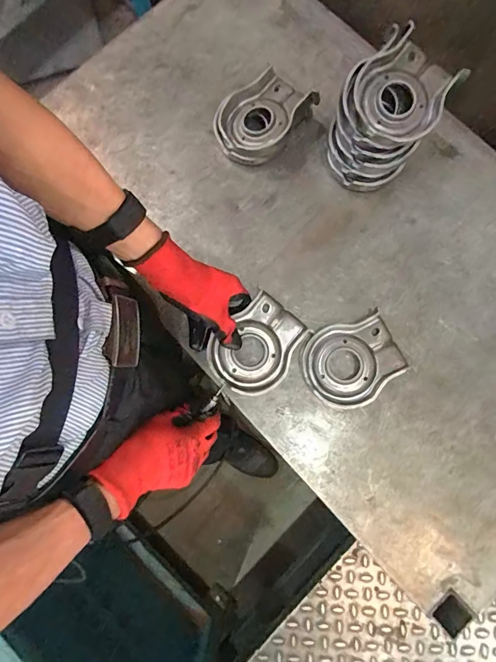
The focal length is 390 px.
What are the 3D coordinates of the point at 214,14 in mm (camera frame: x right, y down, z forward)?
(-52, -495, 607)

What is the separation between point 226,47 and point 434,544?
752 millimetres

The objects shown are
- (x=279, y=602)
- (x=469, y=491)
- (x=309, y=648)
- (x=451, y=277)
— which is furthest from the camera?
(x=279, y=602)

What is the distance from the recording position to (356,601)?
33.76 inches

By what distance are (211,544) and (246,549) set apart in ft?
0.35

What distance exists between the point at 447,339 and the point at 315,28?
505 mm

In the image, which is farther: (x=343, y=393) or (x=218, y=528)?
(x=218, y=528)

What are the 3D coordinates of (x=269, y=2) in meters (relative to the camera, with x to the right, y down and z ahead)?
(0.034, -0.508, 0.601)

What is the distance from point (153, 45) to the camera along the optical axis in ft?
1.93

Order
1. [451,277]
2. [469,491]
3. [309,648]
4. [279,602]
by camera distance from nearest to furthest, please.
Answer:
[469,491] < [451,277] < [309,648] < [279,602]

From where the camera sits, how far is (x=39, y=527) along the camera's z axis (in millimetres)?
342

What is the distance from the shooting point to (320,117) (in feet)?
1.90

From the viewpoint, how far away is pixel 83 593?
31.10 inches

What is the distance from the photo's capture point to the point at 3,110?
277 mm

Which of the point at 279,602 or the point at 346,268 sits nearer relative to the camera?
the point at 346,268

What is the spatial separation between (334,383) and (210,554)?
93.5cm

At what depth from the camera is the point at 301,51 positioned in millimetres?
597

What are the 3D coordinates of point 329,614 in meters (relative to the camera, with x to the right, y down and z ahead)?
(0.179, 0.627, 0.860)

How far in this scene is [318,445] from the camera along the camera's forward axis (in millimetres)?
490

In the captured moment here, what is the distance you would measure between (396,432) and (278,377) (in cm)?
16.5

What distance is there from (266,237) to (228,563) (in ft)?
3.41

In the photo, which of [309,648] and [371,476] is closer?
[371,476]

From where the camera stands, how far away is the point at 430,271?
52.6cm
